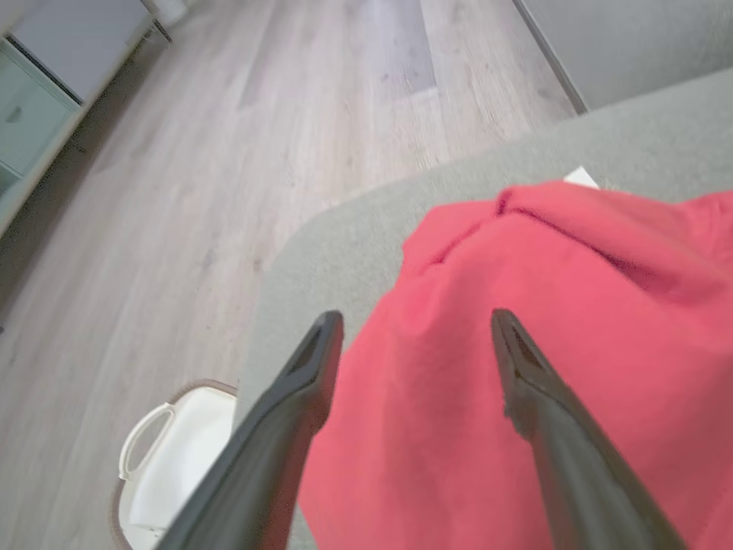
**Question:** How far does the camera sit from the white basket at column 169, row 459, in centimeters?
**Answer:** 58.9 centimeters

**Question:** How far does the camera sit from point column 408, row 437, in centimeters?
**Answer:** 10.9 centimeters

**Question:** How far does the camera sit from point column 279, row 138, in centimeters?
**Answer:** 120.1 centimeters

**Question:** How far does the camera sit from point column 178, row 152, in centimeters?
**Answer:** 145.7 centimeters

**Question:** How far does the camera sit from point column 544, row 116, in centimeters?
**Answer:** 77.9 centimeters

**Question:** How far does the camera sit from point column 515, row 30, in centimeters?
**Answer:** 98.9 centimeters

